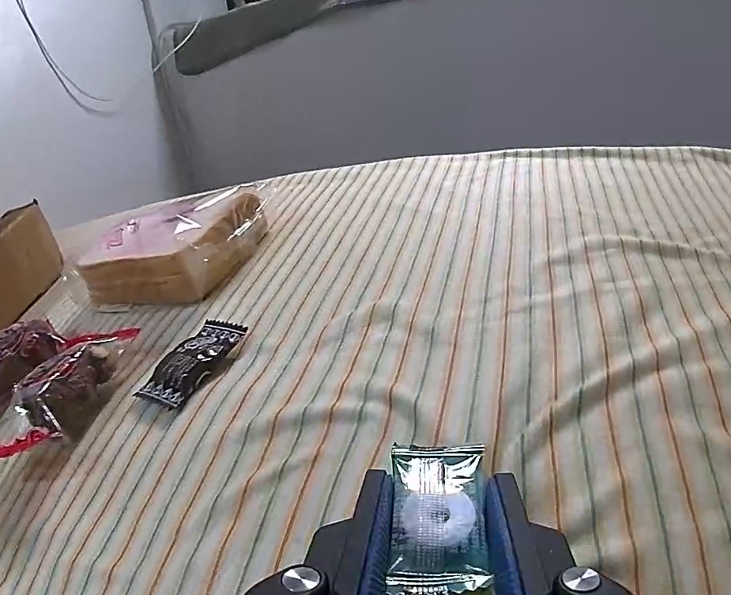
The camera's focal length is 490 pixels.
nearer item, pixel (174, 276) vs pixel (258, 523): Pixel (258, 523).
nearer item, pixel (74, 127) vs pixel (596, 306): Pixel (596, 306).
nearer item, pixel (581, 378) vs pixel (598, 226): Pixel (581, 378).
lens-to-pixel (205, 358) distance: 19 centimeters.
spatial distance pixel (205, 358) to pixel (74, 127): 61 centimeters.
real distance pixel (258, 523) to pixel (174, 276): 15 centimeters.
